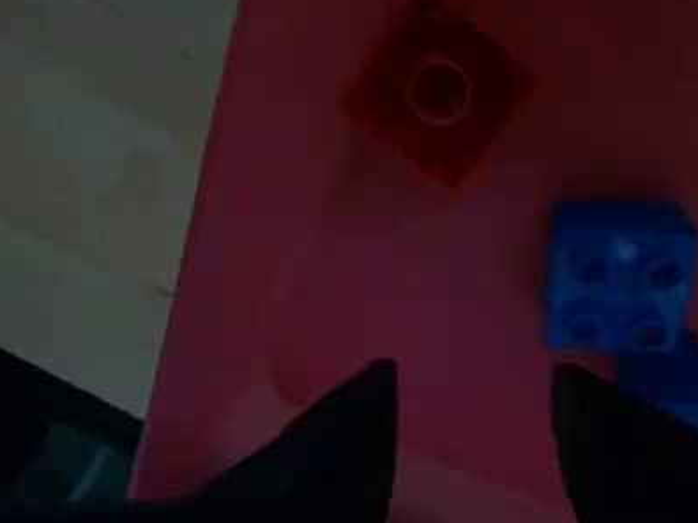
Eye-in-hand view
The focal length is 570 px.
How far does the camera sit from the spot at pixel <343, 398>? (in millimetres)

86 millimetres.

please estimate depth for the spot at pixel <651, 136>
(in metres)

0.129 metres.

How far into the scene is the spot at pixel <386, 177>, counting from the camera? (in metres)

0.150 metres.

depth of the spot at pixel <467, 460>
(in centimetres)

18.8 centimetres.

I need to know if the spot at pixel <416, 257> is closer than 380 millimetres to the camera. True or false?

True.

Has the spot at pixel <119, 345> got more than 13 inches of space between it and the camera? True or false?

False.

